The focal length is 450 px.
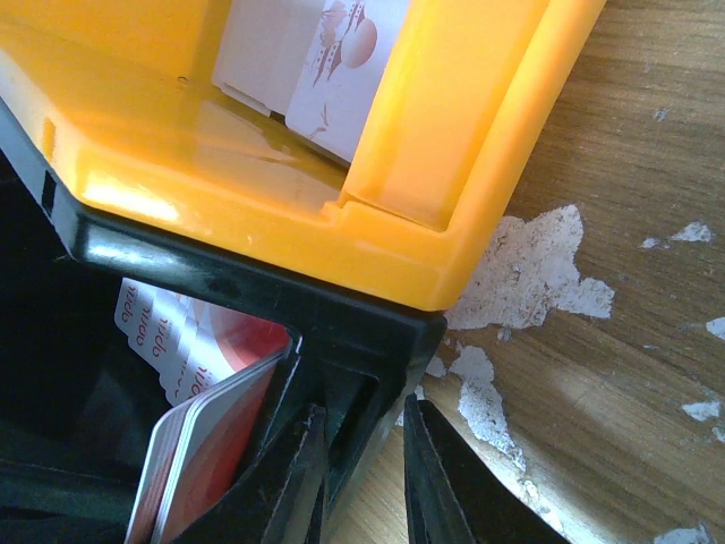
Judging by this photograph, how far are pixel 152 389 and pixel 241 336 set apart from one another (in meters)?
0.054

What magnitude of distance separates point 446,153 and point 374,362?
0.135 feet

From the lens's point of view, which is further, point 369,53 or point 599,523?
point 369,53

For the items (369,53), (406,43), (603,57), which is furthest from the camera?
(369,53)

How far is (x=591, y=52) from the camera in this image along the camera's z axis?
0.309 feet

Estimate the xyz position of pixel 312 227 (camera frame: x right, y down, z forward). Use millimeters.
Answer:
(-9, -8, 73)

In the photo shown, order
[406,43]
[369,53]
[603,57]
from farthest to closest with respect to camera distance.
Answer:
[369,53], [603,57], [406,43]

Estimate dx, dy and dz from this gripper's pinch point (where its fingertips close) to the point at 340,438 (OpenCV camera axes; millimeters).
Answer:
(-6, 3, 1)

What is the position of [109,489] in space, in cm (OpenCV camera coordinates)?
(-5.5, 4.7, 9.5)

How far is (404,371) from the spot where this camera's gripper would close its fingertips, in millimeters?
18

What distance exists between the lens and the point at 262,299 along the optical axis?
78 mm

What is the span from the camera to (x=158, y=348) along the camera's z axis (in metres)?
0.176

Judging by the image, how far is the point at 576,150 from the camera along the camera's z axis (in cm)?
9.6

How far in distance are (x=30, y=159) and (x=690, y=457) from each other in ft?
0.457

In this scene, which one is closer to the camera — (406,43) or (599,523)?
(406,43)

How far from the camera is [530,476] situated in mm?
103

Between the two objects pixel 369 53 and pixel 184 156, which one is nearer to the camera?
pixel 184 156

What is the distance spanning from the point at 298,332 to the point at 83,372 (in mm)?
143

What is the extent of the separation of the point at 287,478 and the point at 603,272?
0.075 metres

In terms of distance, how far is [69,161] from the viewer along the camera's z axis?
0.069 meters

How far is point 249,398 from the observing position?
89 millimetres

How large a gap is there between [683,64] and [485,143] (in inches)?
1.79

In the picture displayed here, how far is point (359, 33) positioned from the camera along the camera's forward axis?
11.7cm

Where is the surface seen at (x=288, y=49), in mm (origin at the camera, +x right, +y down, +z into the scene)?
(-25, -73, 143)

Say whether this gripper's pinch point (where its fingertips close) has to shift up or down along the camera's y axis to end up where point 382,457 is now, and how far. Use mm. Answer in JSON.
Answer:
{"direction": "down", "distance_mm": 22}

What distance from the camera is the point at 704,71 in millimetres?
82

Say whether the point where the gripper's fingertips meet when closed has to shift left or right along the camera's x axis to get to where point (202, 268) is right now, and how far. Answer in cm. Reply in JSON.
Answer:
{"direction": "left", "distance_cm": 2.8}
